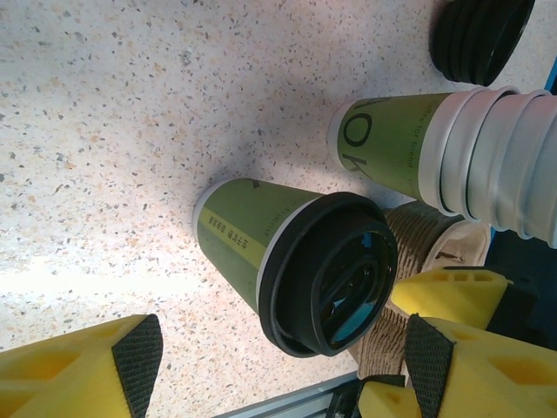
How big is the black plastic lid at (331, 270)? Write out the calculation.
Physical size: about 8.3 cm
Edge pixels: (290, 354), (367, 199)
Apparent size = sqrt((367 - 290)^2 + (354 - 199)^2) = 173 px
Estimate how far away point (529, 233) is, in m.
0.193
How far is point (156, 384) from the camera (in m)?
0.257
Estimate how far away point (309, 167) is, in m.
0.294
